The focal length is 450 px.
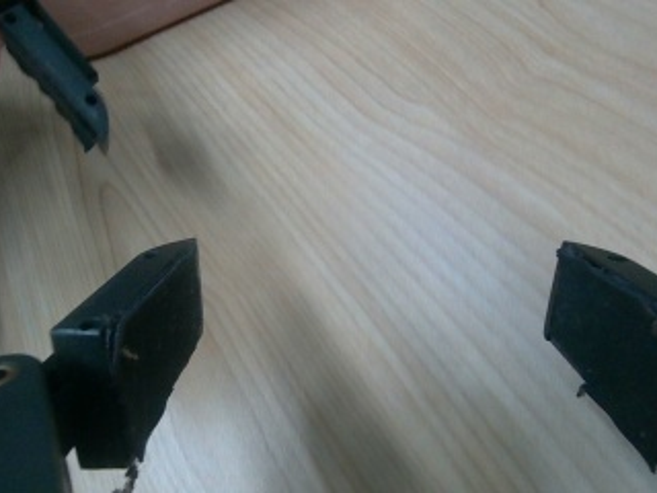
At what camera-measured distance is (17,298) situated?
16.5 cm

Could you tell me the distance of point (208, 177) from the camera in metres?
0.184

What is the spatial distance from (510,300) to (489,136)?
0.071 metres

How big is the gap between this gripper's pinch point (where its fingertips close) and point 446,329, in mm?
41

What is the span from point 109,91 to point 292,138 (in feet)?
0.350

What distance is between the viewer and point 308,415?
12.9cm

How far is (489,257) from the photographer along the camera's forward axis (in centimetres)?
14.8

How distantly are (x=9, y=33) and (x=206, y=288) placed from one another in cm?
9.2

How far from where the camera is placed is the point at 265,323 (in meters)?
0.146

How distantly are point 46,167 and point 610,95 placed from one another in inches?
9.63

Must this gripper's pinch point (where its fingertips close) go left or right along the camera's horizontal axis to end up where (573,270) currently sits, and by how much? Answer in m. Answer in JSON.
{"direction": "right", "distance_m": 0.038}

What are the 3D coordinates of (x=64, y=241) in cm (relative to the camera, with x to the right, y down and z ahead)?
(-10.5, -0.2, 17.7)

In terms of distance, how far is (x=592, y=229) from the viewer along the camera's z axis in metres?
0.149

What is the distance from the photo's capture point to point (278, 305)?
149 mm

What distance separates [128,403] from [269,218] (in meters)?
0.109

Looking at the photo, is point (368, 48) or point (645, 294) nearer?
point (645, 294)

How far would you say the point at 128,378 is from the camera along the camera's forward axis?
0.216ft

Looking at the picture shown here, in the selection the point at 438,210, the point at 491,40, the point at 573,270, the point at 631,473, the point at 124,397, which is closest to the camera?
the point at 124,397

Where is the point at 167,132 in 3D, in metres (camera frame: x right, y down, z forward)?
(-0.073, -0.052, 0.203)

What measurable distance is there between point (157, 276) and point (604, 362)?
0.262ft

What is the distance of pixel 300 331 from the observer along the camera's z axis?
14.3 cm

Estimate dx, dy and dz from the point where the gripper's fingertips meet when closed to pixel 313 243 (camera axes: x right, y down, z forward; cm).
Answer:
(-1.5, -0.8, 4.8)

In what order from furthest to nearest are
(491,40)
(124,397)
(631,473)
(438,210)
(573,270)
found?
(491,40)
(438,210)
(631,473)
(573,270)
(124,397)

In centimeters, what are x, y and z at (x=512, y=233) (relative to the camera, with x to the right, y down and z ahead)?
(6.3, -0.5, 15.2)

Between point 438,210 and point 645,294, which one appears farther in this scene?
point 438,210

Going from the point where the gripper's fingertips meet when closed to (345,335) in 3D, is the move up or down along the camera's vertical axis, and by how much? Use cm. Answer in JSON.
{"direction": "down", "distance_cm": 2.2}

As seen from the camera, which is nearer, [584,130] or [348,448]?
[348,448]
